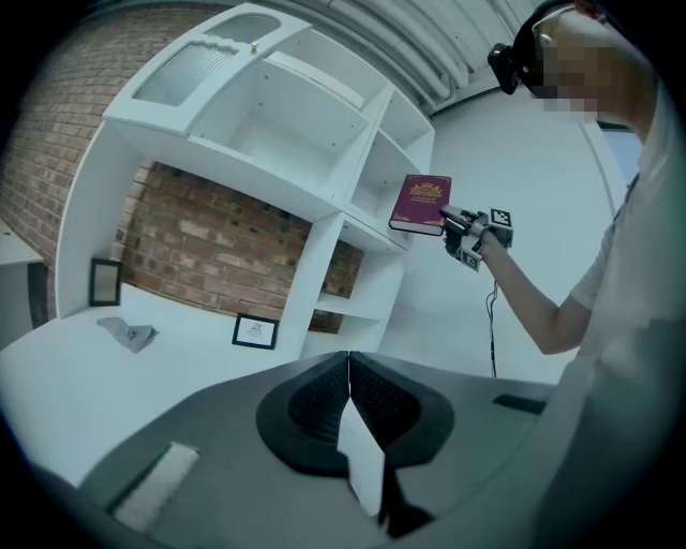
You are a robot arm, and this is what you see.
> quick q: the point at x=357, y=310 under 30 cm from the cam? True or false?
false
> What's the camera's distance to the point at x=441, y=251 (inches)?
The point at x=441, y=251 sits about 31.3 in away.
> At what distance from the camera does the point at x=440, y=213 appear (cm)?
Close to 40.3 cm.
